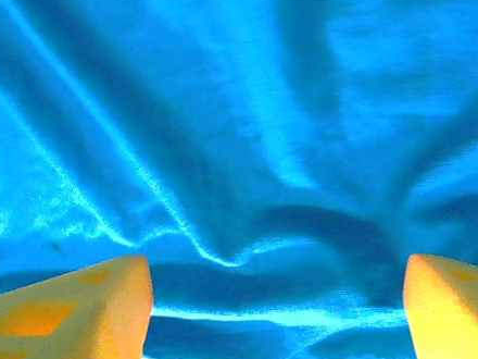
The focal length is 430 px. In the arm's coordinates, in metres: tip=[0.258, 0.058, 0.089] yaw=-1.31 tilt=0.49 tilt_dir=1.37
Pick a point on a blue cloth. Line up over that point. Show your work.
Blue cloth: at (275, 75)
Spot straight below the gripper: (365, 163)
Offset right in the picture ≈ -0.036 m
Offset up in the picture ≈ 0.031 m
Picture right, in the arm's axes = (cos(yaw), sin(yaw)) = (cos(-1.31), sin(-1.31)) = (0.258, -0.966)
Picture up, in the arm's axes = (-sin(yaw), cos(yaw)) = (0.966, 0.258)
Move = offset right · picture right + offset up · picture up = -0.036 · (0.258, -0.966) + 0.031 · (0.966, 0.258) = (0.021, 0.043) m
Target = tip + move = (0.258, 0.058) + (0.021, 0.043) = (0.279, 0.101) m
Length of the move = √(0.021² + 0.043²) = 0.048 m
Already lined up (within 0.02 m)? 0.048 ≥ 0.02, so no
